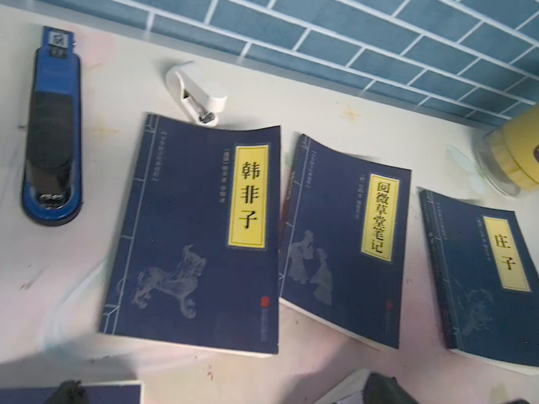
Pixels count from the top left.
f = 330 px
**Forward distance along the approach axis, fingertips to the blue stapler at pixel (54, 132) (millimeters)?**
144 millimeters.

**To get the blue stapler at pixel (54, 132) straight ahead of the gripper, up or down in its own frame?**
Up.

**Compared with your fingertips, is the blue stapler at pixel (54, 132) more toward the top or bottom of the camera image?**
Top.

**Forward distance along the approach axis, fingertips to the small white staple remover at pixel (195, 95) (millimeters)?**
256 millimeters.

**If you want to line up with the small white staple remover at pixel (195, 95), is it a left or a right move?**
Left.

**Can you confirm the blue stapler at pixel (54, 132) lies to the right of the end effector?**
No.

